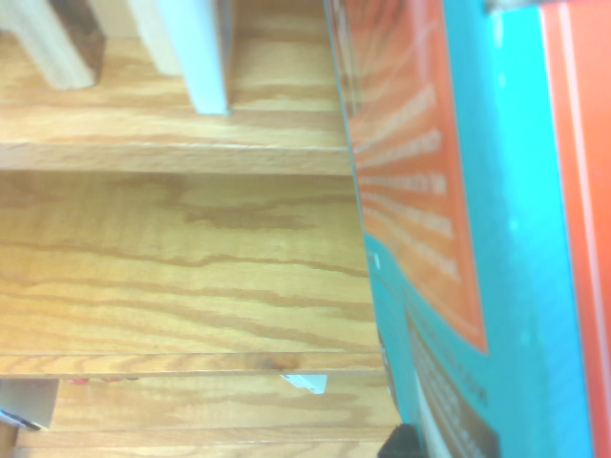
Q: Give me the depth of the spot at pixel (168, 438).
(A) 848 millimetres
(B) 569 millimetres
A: A
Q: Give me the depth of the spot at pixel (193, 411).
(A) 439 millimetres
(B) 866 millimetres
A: B
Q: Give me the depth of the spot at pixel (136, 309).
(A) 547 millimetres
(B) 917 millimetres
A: A
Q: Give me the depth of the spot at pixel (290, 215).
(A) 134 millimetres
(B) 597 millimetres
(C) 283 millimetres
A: B
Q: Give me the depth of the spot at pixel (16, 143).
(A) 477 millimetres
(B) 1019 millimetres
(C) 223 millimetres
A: C
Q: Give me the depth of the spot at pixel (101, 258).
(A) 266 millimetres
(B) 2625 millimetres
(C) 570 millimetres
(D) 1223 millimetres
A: C
